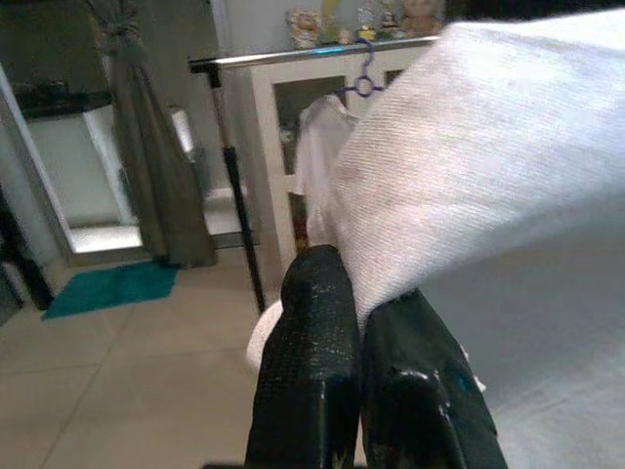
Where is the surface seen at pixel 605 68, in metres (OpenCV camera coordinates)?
(0.057, -0.033, 0.076)

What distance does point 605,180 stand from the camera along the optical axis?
0.239 ft

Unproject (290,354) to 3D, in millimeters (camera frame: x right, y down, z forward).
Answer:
(-4, 18, 60)

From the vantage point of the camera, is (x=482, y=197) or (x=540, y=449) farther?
(x=540, y=449)

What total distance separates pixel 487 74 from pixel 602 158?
0.026 metres

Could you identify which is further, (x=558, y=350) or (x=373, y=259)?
(x=558, y=350)

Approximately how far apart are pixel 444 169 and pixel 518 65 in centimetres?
2.8

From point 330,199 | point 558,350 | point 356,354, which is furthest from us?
point 558,350

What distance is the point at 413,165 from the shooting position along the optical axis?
7.2cm

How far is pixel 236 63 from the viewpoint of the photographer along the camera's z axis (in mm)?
793

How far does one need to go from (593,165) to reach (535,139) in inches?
0.47

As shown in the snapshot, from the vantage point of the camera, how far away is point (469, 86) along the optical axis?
0.248ft

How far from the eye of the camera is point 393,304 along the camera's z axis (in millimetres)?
66

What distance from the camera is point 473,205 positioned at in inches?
2.69

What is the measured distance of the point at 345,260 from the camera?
73 mm

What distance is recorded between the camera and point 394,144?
0.247ft

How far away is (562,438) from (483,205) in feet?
0.297

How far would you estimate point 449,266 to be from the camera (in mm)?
70

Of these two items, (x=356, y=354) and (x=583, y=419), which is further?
(x=583, y=419)

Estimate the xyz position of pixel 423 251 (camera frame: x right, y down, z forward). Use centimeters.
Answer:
(1.9, 0.3, 6.7)

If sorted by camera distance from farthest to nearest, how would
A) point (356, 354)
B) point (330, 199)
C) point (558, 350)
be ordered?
point (558, 350)
point (330, 199)
point (356, 354)

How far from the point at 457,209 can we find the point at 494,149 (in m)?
0.014

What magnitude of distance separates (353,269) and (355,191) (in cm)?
1.7
